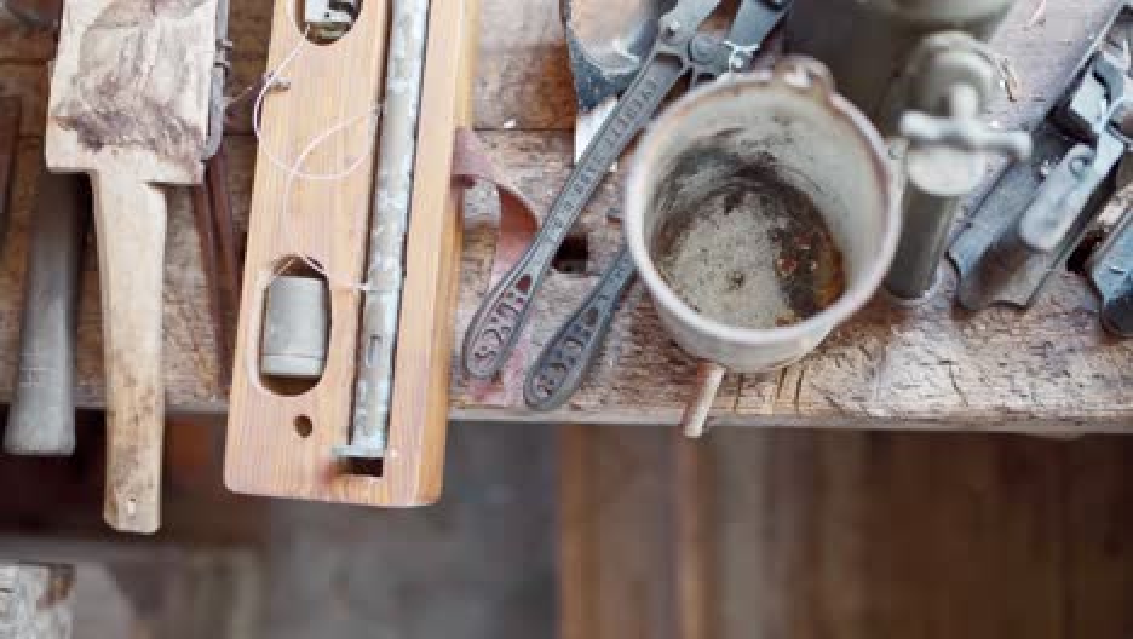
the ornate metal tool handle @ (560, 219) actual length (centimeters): 19.8
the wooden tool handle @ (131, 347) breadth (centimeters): 3.0
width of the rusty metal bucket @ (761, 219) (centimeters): 13.8
